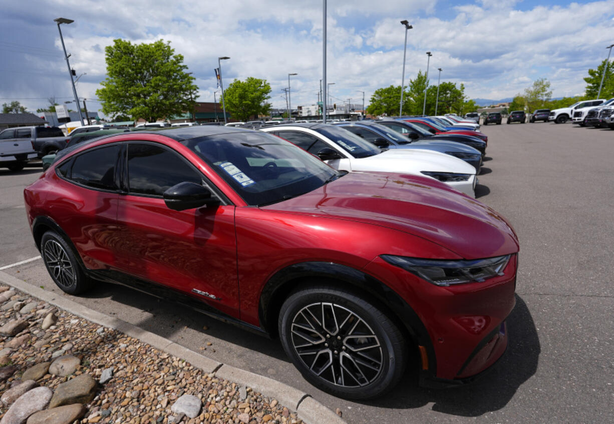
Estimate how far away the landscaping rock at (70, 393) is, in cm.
216.0
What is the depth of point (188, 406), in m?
2.039
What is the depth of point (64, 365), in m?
2.439
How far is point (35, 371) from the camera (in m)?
2.406
